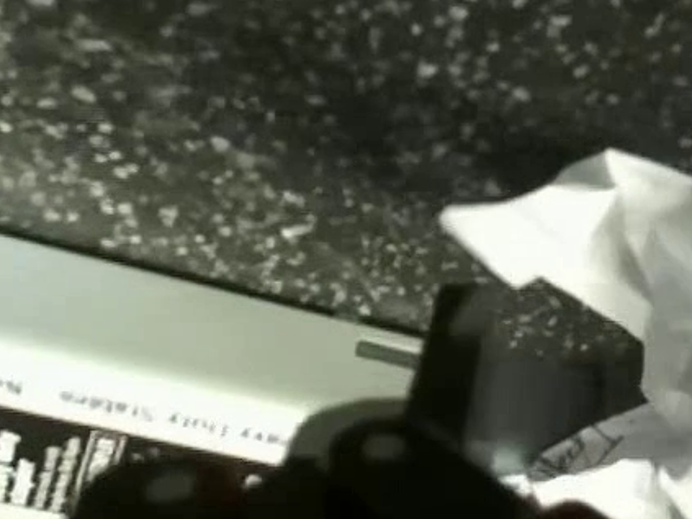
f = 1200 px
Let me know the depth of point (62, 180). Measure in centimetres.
20.2 cm
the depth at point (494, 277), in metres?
0.205 m
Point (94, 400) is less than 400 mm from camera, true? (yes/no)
yes
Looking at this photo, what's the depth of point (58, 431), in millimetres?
228 mm
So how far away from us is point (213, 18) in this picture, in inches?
6.5 in
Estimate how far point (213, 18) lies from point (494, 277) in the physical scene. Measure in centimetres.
6.8 cm
